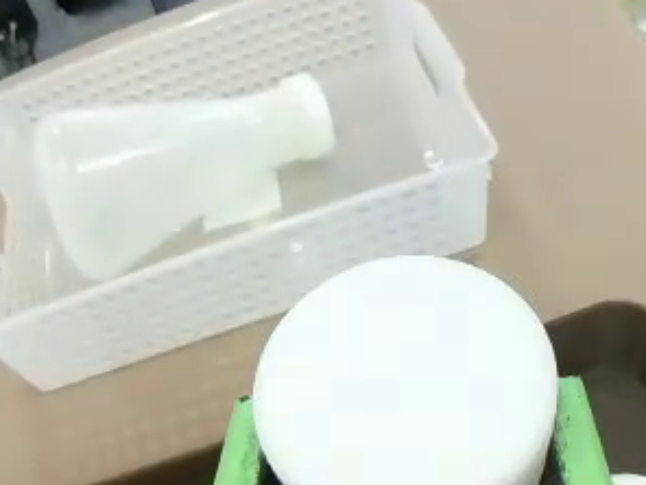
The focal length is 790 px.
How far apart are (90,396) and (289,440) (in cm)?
33.3

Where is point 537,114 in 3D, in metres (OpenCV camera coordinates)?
(0.134, -0.081, 0.481)

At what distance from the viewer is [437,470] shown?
0.112 metres

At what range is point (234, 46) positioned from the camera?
0.521m

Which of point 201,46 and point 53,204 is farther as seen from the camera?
point 201,46

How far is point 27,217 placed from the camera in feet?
1.608

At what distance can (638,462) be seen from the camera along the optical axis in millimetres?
324

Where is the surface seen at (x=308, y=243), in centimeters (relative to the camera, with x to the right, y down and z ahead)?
(-0.7, 0.1, 38.5)

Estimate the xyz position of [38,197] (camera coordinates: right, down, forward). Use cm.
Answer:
(-19.2, -3.0, 51.1)

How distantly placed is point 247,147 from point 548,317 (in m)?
0.196

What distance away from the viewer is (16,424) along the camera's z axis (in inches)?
16.74

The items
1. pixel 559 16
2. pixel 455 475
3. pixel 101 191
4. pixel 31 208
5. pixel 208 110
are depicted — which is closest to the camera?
pixel 455 475

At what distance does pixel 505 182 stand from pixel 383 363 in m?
0.343

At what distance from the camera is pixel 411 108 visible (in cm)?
50.9

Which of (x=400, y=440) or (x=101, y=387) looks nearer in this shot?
(x=400, y=440)

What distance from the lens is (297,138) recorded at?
464 millimetres

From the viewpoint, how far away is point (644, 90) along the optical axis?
1.553 feet

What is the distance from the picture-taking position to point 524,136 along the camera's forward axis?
1.546ft

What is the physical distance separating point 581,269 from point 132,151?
249mm

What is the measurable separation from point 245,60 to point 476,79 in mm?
157

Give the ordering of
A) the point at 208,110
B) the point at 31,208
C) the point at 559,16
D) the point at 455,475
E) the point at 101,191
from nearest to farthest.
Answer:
the point at 455,475 < the point at 101,191 < the point at 208,110 < the point at 31,208 < the point at 559,16

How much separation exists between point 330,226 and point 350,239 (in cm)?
1.8

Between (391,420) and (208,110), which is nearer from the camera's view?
(391,420)
